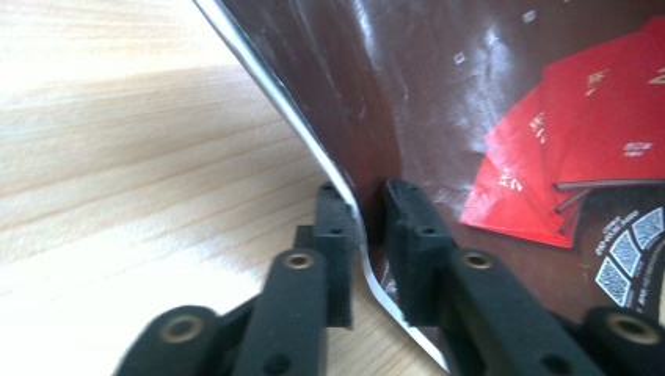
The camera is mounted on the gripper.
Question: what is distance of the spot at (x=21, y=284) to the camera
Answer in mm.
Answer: 93 mm

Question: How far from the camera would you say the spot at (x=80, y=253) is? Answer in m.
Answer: 0.101 m

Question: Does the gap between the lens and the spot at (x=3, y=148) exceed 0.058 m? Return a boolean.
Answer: true

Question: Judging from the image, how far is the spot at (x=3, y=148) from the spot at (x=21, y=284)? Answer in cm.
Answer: 4.8 cm

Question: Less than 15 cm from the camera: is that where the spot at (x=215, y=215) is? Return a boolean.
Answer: true

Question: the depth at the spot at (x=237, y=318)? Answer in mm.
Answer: 63 mm

